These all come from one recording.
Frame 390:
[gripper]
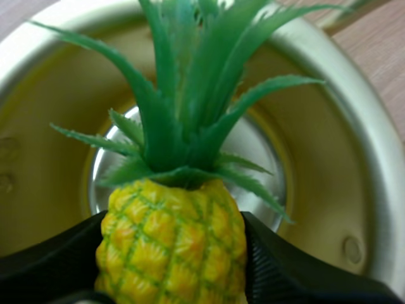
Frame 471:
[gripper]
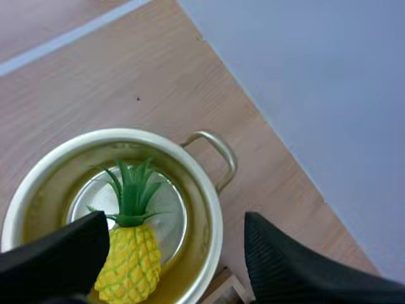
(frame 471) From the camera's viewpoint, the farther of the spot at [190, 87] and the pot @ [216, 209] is the spot at [190, 87].
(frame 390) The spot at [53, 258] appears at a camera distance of 7.3 cm.
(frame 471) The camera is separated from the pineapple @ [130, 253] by 19.1 cm.
